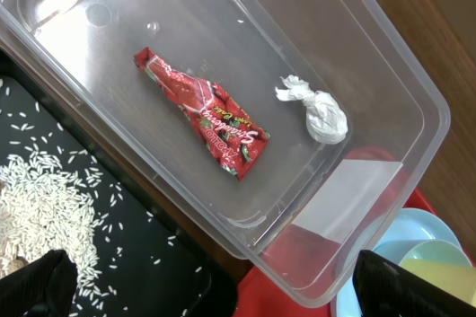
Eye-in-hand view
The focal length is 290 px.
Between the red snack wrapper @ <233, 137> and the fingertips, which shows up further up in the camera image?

the red snack wrapper @ <233, 137>

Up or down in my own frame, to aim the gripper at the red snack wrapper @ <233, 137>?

down

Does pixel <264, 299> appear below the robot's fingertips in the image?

yes

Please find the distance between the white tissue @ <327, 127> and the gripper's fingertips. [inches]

roughly 8.6 inches

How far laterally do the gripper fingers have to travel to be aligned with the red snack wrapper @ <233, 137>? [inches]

right 0.7 inches

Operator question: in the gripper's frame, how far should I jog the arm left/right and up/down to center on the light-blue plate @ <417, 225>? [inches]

right 9.1 inches and down 5.4 inches

